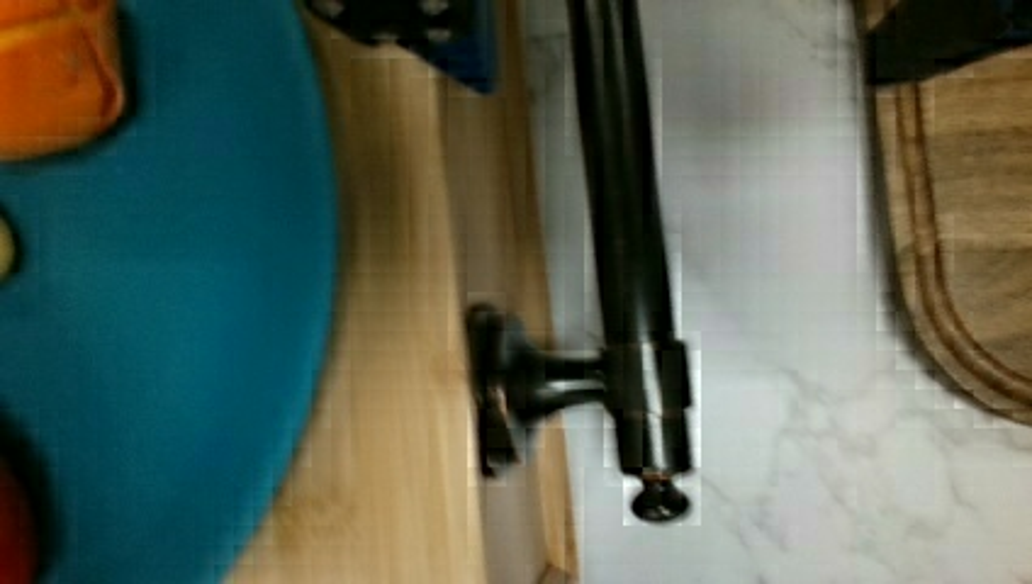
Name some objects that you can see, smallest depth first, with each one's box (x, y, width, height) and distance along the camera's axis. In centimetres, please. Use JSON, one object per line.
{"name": "orange object", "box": [0, 0, 124, 161], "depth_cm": 17.0}
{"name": "red object", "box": [0, 460, 37, 124], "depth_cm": 17.8}
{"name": "wooden cutting board", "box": [231, 0, 346, 584], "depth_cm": 18.4}
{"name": "blue round plate", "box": [0, 0, 336, 584], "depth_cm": 19.2}
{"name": "black metal handle", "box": [467, 0, 224, 521], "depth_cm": 21.0}
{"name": "wooden cutting board", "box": [874, 49, 158, 374], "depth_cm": 26.6}

